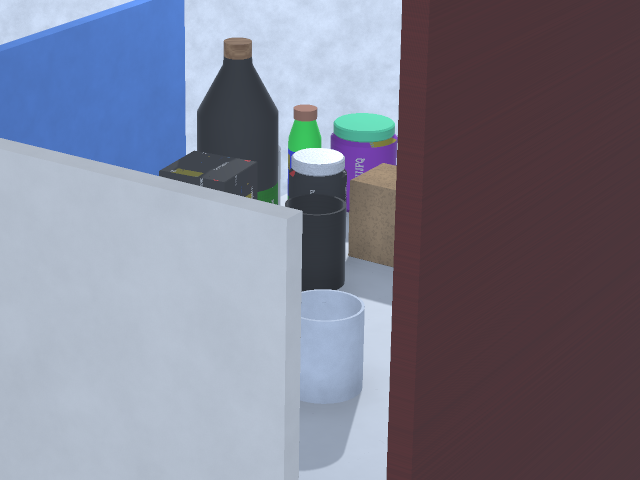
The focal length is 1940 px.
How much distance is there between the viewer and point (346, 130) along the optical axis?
2422 mm

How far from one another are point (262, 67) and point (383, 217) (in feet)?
8.953

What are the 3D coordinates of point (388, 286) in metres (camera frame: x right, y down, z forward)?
(0.079, 0.054, 2.239)

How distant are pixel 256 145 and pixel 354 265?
0.966 ft

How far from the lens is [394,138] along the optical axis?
244.7 cm

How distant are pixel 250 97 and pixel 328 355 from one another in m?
0.301

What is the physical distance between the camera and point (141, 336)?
56.95 inches

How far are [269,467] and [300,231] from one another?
18.4cm

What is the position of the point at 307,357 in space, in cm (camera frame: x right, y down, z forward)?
(-1.3, 11.7, 193.8)

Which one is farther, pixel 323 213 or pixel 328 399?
pixel 323 213

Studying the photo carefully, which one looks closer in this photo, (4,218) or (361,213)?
(4,218)

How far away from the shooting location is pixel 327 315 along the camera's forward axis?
200.4cm

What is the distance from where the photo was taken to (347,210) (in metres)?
2.457

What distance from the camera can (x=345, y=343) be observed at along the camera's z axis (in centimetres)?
193.6

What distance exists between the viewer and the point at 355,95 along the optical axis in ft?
16.448

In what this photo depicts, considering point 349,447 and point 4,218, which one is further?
point 349,447

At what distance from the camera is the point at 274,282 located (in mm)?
1361
